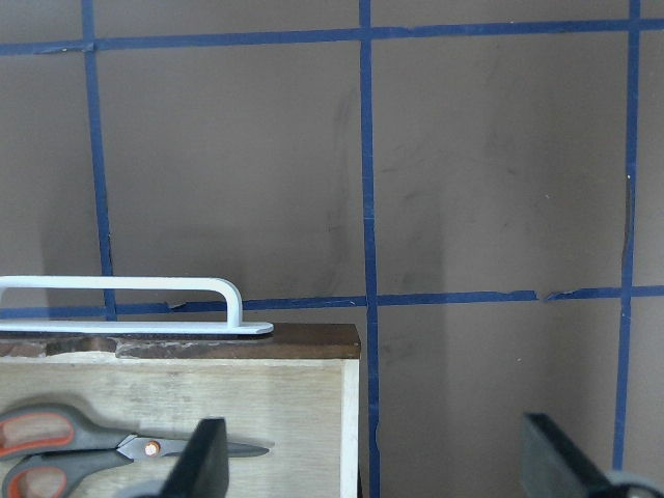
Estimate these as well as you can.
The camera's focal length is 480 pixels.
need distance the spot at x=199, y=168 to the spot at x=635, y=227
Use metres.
0.406 m
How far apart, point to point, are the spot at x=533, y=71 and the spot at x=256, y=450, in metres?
0.390 m
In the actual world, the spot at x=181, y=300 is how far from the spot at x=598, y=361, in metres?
0.402 m
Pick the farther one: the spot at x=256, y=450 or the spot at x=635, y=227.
the spot at x=635, y=227
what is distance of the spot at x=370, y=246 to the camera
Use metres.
0.446 m
